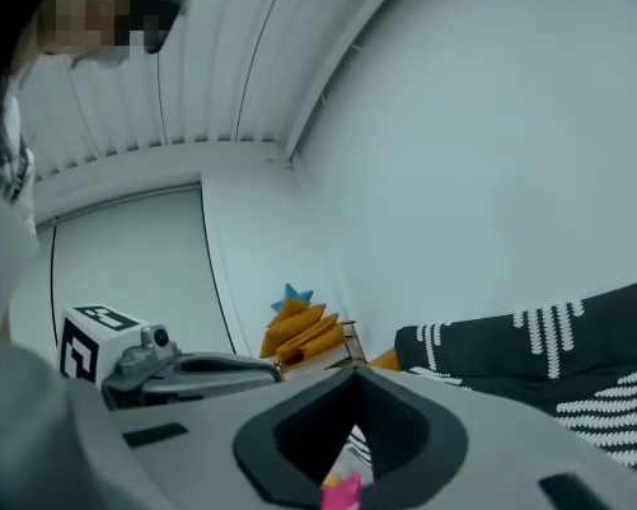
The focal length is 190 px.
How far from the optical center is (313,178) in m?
2.034

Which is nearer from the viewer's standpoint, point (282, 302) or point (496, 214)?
point (496, 214)

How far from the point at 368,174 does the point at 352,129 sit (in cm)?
44.8

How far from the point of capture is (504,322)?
590 millimetres

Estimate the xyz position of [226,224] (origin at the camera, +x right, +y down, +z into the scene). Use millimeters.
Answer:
(-853, -288, 1764)

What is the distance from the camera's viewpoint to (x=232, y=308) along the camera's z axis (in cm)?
151.3

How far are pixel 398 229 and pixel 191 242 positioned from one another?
1745 millimetres

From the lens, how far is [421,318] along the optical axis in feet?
3.503

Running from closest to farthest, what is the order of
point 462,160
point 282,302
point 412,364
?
point 462,160 < point 412,364 < point 282,302

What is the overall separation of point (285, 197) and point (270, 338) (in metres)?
1.445

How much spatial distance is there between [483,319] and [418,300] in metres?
0.421

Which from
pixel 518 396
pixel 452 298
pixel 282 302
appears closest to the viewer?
pixel 518 396

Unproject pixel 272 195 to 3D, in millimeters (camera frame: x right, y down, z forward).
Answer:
(-490, -629, 2029)

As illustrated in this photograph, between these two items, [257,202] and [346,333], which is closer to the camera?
[346,333]

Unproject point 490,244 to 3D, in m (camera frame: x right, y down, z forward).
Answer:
(0.793, -0.068, 0.681)

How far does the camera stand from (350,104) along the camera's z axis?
4.565 ft

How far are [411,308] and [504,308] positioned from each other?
0.586 metres

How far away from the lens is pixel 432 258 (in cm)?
97.2

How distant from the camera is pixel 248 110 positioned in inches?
67.14

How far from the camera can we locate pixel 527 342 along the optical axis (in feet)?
1.524

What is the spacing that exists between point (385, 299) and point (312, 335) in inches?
23.94

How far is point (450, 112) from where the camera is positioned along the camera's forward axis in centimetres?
74.4
